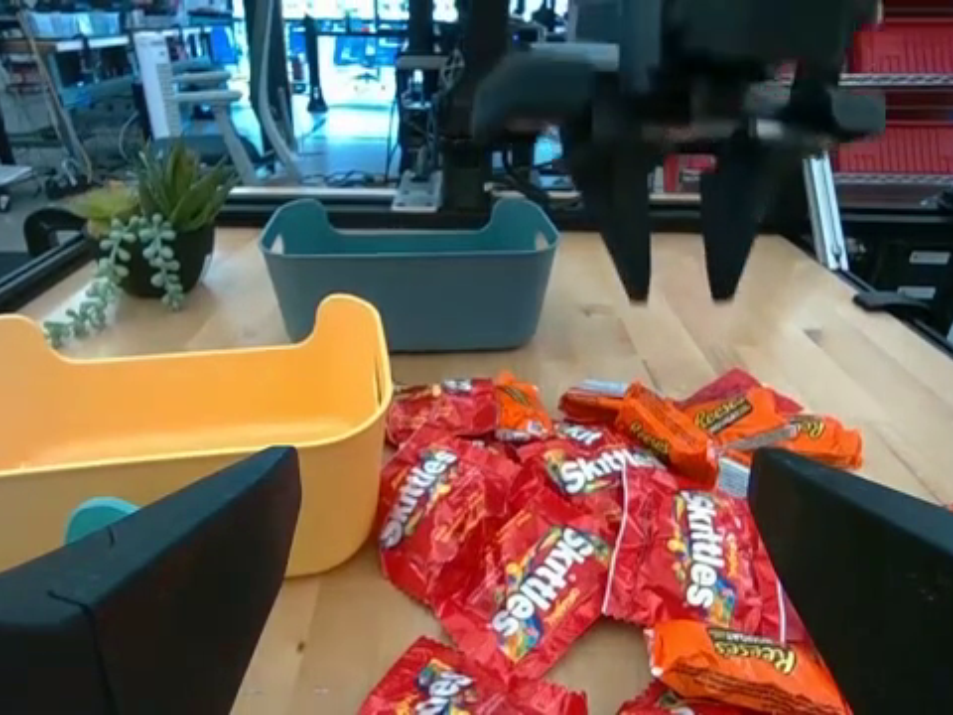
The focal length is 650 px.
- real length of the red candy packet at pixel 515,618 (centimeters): 8.1
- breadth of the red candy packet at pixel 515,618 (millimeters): 49
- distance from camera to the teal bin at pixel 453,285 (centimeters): 42.5
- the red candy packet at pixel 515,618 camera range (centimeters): 25.0
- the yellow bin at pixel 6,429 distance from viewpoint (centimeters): 32.2
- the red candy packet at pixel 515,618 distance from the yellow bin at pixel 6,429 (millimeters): 271
